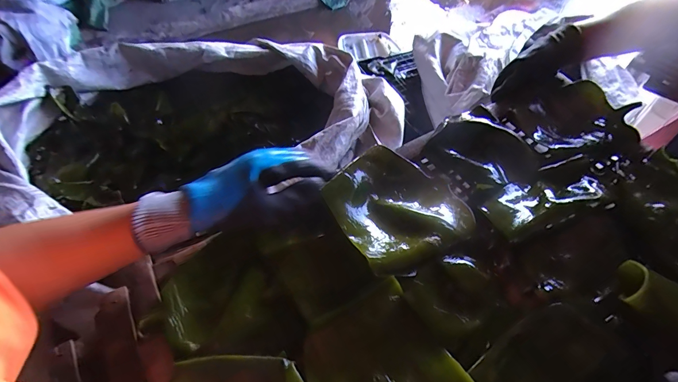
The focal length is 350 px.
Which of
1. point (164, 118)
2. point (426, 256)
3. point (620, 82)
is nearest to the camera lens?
point (426, 256)

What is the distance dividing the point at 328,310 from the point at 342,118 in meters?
0.72

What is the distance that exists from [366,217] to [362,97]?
745mm

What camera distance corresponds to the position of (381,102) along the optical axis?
117.7 cm

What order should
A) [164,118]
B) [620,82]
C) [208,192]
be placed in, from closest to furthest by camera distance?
[208,192] < [164,118] < [620,82]

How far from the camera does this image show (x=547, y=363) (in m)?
0.38

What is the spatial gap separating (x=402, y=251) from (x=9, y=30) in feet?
6.36

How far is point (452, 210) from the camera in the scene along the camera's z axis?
0.47 metres

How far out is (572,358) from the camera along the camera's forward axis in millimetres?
380

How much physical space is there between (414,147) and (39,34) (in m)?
1.69

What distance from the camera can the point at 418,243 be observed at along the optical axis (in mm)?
434

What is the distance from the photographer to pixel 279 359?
0.38 meters

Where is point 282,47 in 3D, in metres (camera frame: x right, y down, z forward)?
(-0.220, -0.563, 1.357)

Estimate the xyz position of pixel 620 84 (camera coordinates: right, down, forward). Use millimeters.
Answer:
(1384, -522, 1701)

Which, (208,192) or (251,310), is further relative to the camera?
(251,310)

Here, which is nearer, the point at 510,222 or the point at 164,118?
the point at 510,222

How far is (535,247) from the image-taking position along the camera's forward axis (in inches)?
17.13

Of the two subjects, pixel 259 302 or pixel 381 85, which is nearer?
pixel 259 302

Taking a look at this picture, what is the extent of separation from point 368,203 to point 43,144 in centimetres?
116.2

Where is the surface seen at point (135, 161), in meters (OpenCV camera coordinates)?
(-0.757, -0.108, 1.285)

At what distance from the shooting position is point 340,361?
377 millimetres

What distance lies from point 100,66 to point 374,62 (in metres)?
1.41

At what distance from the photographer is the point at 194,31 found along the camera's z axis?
91.37 inches
